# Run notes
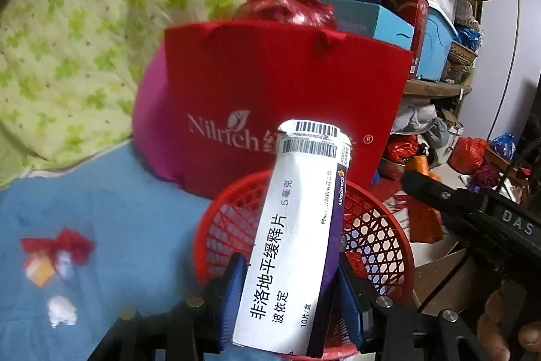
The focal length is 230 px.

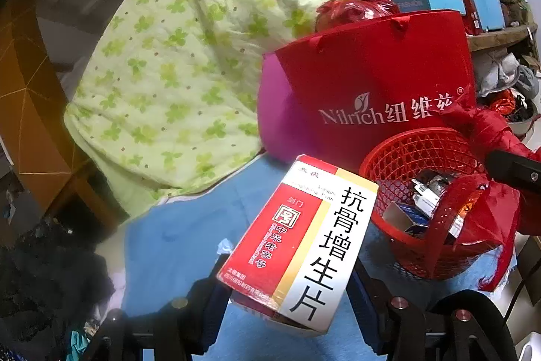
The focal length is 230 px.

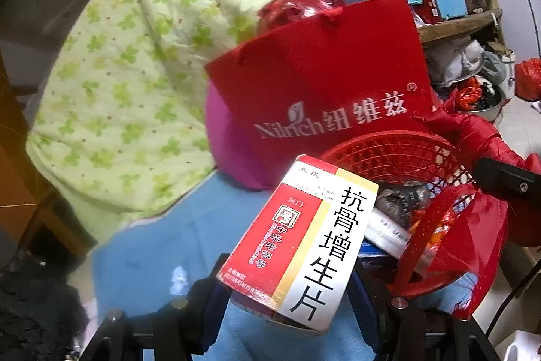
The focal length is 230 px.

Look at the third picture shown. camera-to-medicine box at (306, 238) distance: 9.5 cm.
